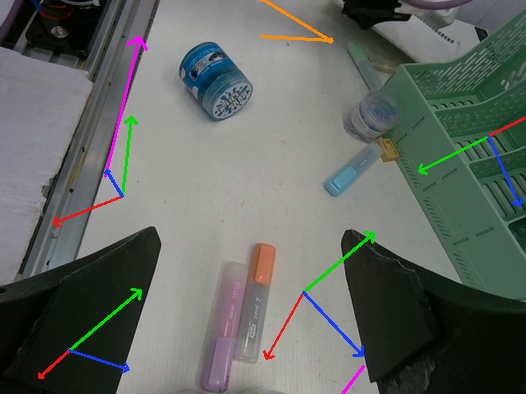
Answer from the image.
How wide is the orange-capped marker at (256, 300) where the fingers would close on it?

2.4 cm

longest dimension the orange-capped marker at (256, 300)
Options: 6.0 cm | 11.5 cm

11.5 cm

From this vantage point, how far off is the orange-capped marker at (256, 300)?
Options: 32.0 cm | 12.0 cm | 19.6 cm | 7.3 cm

32.0 cm

